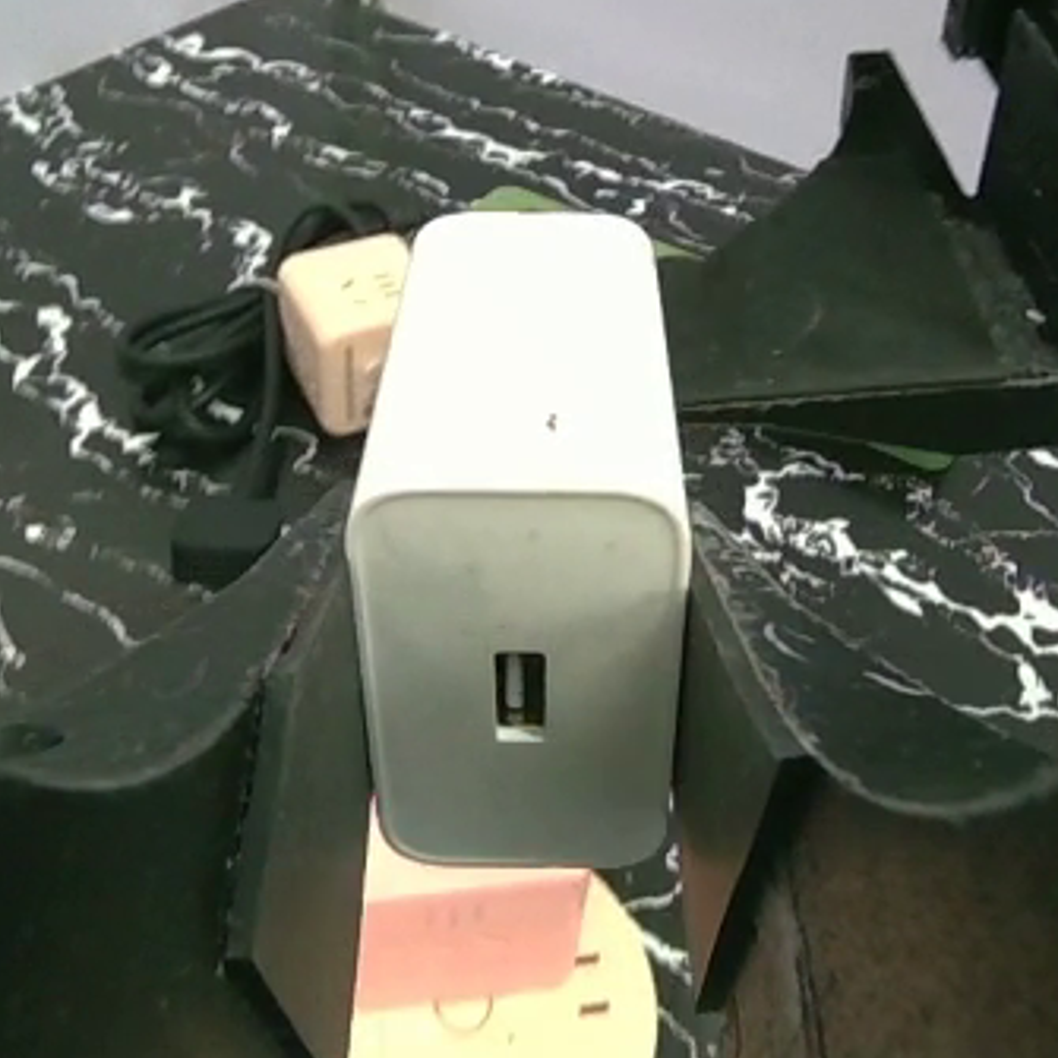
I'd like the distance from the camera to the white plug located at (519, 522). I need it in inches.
About 4.2 inches.
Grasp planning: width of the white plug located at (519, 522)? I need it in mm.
About 30 millimetres.
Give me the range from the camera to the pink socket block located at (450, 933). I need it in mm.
About 292 millimetres.
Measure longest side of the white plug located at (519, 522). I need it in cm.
About 7.3 centimetres.
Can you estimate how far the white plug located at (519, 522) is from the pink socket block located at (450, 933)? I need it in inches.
About 8.7 inches.
